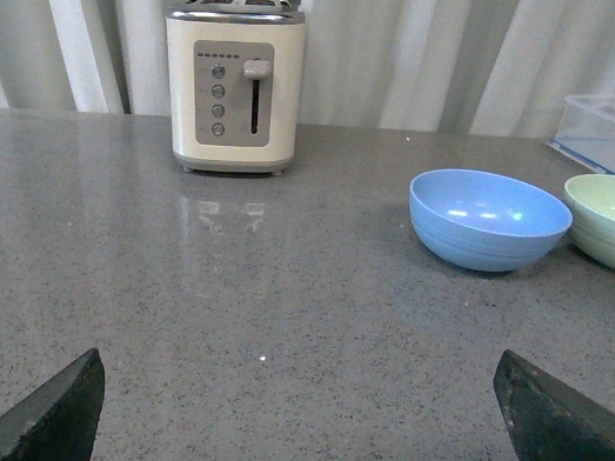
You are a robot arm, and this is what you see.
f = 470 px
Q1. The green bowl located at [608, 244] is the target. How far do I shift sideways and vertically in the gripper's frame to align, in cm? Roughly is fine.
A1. right 31cm and down 12cm

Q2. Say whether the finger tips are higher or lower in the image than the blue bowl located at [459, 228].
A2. lower

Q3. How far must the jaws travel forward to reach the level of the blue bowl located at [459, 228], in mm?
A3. 260mm

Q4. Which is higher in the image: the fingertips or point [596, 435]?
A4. the fingertips

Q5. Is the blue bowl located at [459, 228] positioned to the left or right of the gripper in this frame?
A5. right

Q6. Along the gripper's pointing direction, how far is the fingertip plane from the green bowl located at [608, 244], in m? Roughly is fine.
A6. 0.29m

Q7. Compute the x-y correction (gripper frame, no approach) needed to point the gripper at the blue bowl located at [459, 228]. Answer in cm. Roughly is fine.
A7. right 16cm and down 9cm

